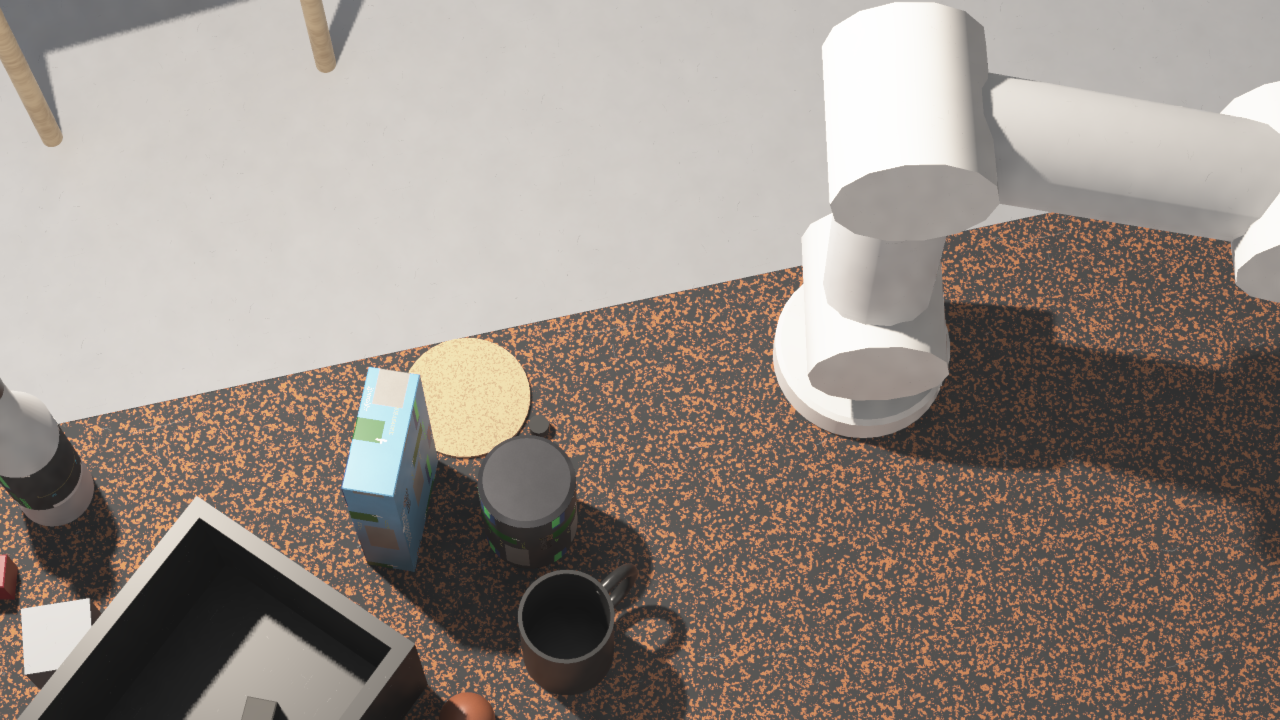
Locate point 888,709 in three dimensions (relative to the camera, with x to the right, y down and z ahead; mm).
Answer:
(192, 270, 1602)

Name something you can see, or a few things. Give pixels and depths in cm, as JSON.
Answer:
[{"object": "mug", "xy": [571, 627], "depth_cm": 161.9}, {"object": "can", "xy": [528, 501], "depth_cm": 154.7}]

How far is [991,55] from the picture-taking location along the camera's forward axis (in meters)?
2.871

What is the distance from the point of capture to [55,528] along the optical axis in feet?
5.406

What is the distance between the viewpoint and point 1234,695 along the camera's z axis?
5.285 ft

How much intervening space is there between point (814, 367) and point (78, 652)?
1.904 feet

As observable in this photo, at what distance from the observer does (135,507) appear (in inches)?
65.19

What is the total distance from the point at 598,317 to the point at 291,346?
41.07 inches

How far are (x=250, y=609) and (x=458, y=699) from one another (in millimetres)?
188

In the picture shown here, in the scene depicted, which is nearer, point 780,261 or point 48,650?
point 48,650

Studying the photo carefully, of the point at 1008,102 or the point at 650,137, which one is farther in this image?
the point at 650,137

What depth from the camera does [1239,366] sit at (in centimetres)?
171.9

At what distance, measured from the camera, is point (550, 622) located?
63.80 inches

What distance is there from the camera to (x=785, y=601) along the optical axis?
5.362 feet

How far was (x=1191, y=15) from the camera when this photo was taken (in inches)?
114.23

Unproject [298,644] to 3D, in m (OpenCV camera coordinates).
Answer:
(-0.265, 0.221, 1.611)

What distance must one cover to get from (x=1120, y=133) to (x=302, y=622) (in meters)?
0.728

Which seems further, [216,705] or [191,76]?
[191,76]
